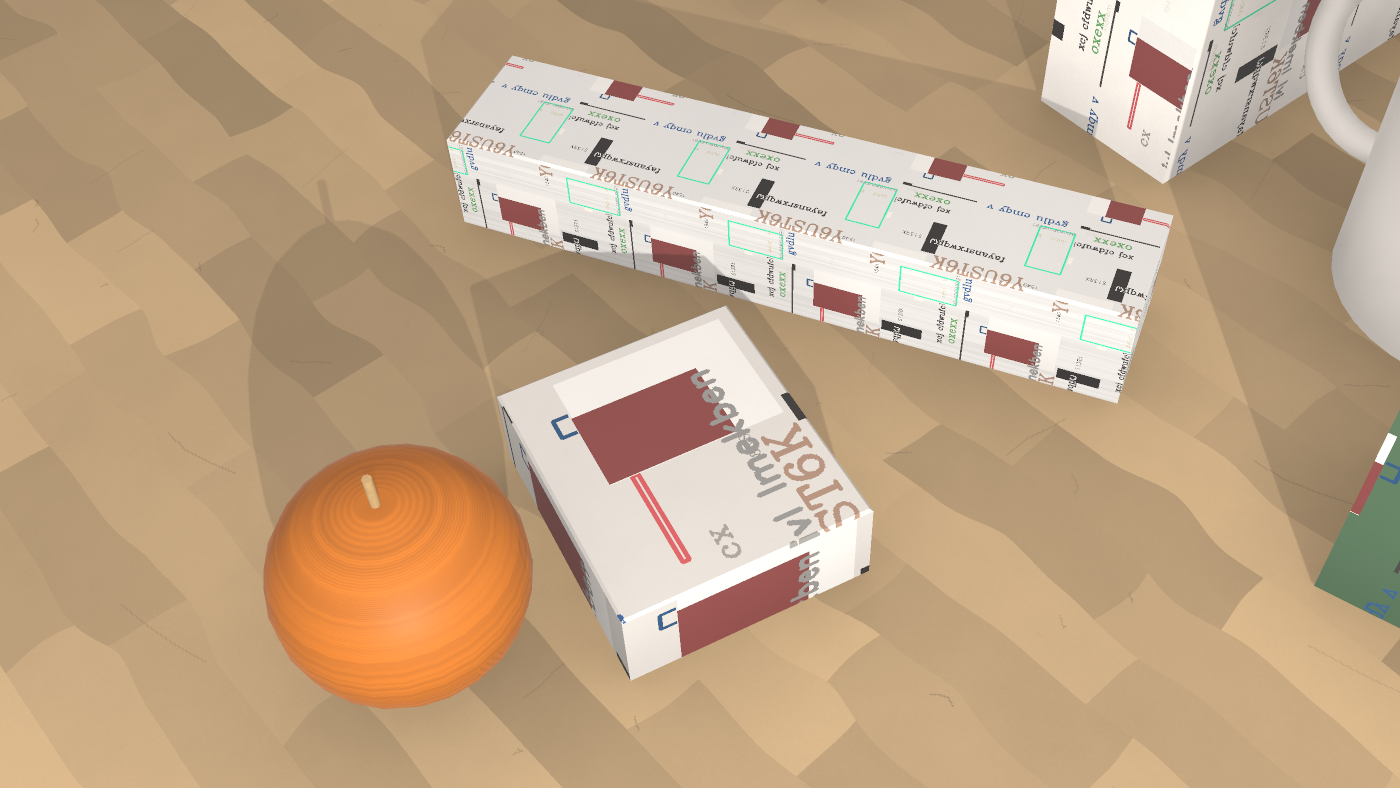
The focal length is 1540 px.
the spot at pixel (x=268, y=587) vs the box seen at (x=815, y=223) farther: the box seen at (x=815, y=223)
the spot at pixel (x=391, y=504) to the box seen at (x=815, y=223) straight line: 16.0 cm
the spot at pixel (x=863, y=209) depth value: 46.0 cm
estimated depth of the spot at pixel (x=703, y=398): 42.6 cm
camera range to the spot at pixel (x=398, y=615): 35.9 cm
